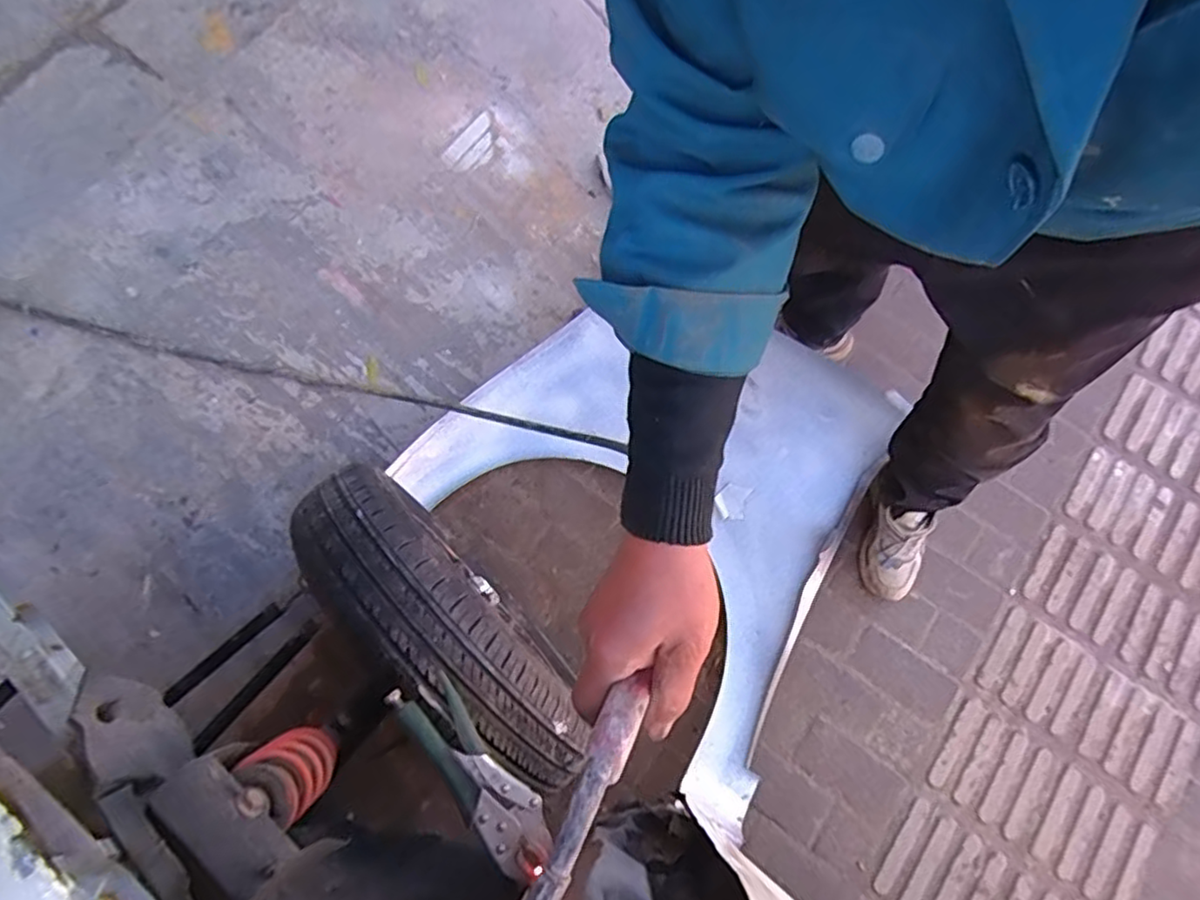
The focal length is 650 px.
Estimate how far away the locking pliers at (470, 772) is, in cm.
60.6
